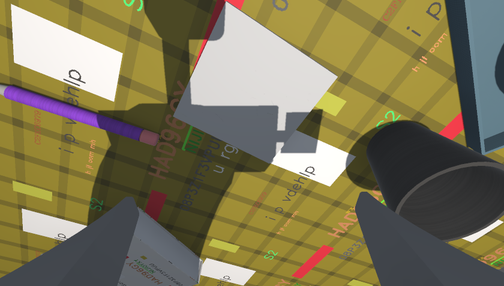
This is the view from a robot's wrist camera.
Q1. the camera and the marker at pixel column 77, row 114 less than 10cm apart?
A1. No

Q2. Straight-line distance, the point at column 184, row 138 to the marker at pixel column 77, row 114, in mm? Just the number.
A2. 87

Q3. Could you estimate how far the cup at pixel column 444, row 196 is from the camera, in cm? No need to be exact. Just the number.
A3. 20

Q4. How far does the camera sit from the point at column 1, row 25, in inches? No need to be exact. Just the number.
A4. 7

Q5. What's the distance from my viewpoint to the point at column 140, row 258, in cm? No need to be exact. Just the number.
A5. 27

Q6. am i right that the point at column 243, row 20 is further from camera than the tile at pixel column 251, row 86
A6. No

